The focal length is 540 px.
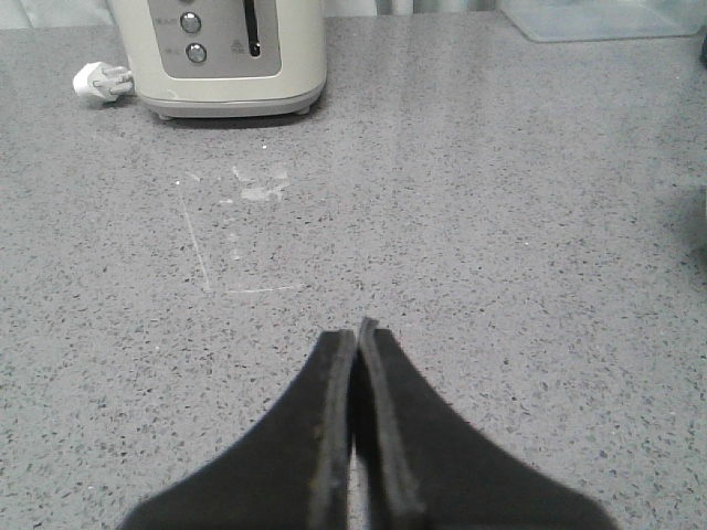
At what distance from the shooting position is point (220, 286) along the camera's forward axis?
29.8cm

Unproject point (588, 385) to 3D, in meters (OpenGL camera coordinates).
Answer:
(0.107, -0.066, -0.249)

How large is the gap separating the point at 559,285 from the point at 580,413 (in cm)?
7.9

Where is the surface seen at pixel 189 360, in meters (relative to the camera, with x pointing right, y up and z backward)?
(-0.079, -0.057, -0.260)

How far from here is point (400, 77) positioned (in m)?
0.500

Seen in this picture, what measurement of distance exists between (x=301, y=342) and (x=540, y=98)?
321 mm

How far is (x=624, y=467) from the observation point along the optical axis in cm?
22.0

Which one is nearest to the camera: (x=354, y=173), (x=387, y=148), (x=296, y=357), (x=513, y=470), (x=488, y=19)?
(x=513, y=470)

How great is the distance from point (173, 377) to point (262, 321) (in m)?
0.049

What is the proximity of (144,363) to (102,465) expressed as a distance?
0.163ft

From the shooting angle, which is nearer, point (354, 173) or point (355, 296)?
point (355, 296)

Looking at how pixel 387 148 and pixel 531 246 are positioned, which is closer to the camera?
pixel 531 246

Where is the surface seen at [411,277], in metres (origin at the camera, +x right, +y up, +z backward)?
(0.032, -0.021, -0.302)

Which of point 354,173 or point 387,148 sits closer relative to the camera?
point 354,173

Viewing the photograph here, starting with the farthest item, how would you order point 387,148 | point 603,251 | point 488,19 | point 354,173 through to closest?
point 488,19
point 387,148
point 354,173
point 603,251

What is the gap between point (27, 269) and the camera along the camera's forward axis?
0.308 m

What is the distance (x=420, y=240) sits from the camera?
32.6 centimetres

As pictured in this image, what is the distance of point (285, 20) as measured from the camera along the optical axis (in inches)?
14.77

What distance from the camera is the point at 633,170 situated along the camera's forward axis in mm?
382

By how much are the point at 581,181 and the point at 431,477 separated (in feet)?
1.134

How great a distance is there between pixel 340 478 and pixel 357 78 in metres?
0.462

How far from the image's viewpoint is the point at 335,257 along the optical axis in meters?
0.315

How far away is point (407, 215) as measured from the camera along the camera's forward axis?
13.54 inches
